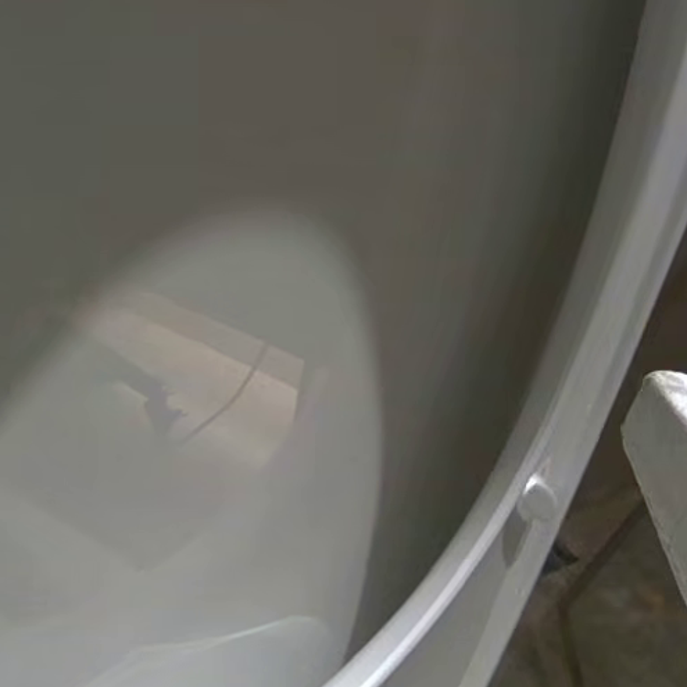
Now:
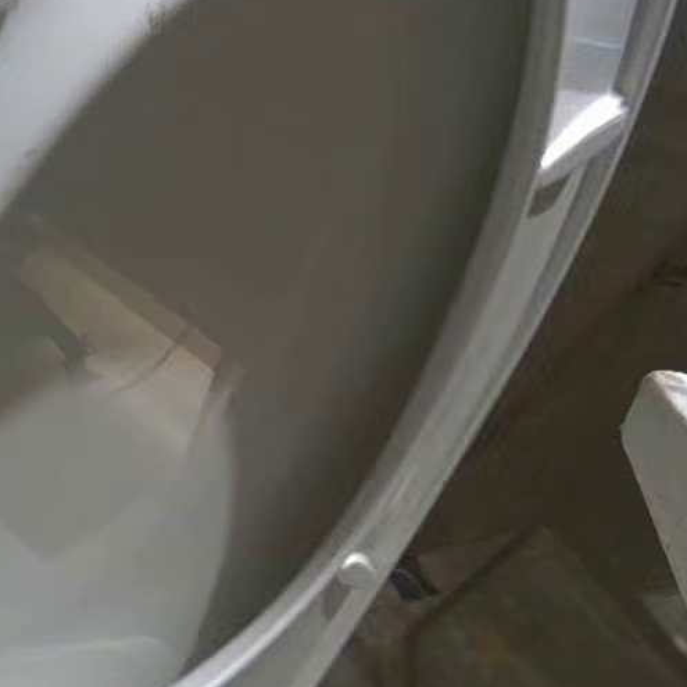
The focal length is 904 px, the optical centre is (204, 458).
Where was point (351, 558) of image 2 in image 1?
[531, 482]
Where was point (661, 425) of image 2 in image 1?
on the gripper
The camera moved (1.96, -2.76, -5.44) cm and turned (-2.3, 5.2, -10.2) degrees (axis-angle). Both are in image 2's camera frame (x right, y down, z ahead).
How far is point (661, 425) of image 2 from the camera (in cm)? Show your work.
Same point in image 1: it moves with the camera, so can't triangulate
Depth by eye ≈ 11.7 cm
